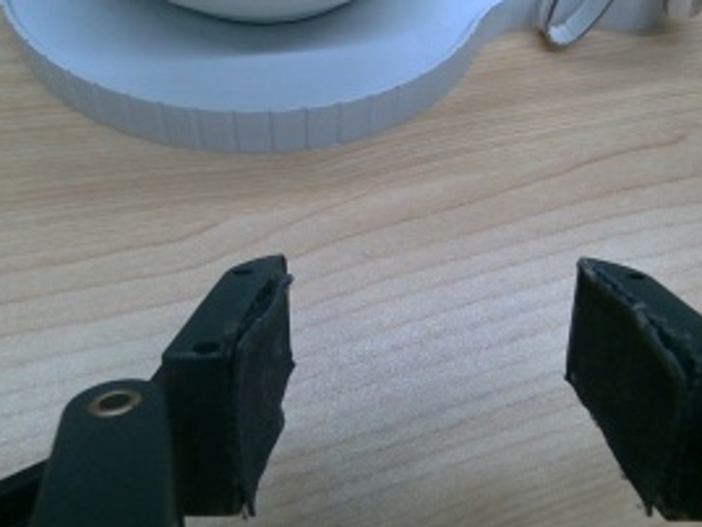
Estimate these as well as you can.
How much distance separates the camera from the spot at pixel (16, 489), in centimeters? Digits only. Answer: 6.5
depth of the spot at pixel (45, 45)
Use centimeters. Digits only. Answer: 17.4
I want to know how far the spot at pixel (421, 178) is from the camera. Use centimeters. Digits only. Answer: 17.0
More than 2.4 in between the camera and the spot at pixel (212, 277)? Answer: yes
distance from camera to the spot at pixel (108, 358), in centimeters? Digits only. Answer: 13.2
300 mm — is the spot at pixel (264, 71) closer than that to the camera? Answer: yes
